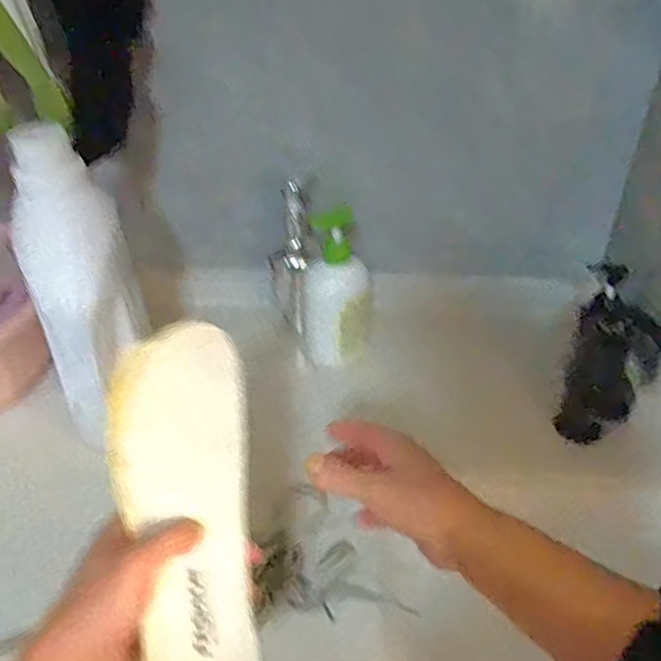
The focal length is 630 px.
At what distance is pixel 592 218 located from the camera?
2.610 feet

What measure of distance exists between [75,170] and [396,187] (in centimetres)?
43.1

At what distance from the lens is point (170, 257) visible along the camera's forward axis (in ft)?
2.711

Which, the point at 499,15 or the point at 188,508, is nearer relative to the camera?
the point at 188,508

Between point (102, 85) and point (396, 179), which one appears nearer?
point (102, 85)

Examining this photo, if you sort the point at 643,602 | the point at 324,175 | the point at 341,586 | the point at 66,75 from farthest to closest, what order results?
the point at 324,175
the point at 66,75
the point at 341,586
the point at 643,602

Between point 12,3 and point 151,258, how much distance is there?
0.335 m

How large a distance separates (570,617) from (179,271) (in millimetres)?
641

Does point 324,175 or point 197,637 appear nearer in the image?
point 197,637

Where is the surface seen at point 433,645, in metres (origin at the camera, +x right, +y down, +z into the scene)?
(0.088, 0.267, 0.531)

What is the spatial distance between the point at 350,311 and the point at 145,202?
297 millimetres

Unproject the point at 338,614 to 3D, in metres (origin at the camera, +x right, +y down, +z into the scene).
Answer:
(0.007, 0.245, 0.540)

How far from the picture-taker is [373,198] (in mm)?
861

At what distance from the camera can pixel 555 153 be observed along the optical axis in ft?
2.530

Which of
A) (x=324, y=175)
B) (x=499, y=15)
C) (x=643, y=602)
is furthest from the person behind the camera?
(x=324, y=175)

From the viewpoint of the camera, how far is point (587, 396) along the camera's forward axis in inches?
29.42

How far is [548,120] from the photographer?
2.466 feet

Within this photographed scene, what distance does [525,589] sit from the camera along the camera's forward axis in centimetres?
35.2

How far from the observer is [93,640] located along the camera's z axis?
1.070 feet

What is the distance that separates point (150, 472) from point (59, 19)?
1.499 feet

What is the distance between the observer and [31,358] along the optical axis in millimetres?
756

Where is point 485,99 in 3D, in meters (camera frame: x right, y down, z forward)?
(0.191, -0.283, 0.771)

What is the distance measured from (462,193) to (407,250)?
0.355 feet
